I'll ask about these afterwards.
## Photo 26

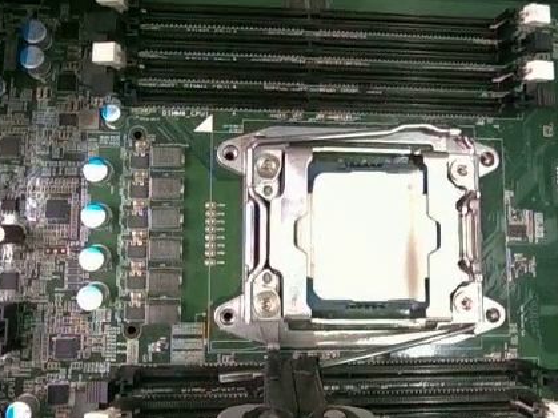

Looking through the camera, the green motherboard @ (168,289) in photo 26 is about 7 in away.
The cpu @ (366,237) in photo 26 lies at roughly 7 in from the camera.
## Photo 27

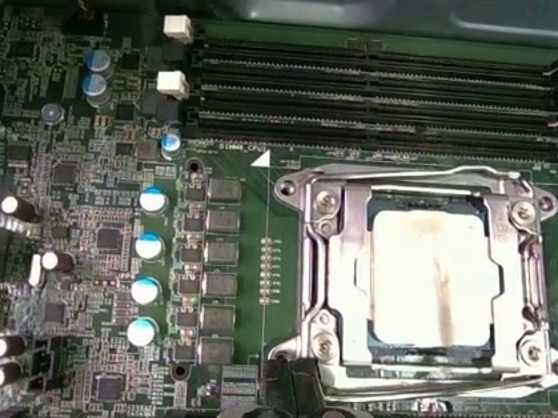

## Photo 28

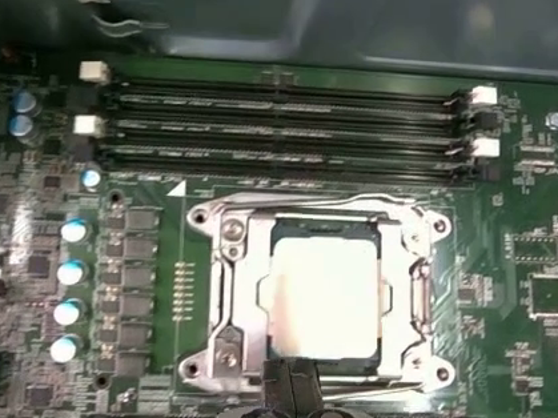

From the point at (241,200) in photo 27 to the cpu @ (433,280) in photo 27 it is 3 in.
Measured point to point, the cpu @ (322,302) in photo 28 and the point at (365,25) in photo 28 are 4 in apart.
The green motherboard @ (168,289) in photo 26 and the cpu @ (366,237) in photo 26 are 3 in apart.
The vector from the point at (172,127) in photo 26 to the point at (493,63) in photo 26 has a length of 5 in.
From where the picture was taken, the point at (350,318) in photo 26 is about 7 in away.
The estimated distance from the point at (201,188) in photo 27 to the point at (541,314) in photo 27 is 5 in.
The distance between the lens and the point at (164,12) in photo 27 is 7 in.
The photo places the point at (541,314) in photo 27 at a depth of 7 in.
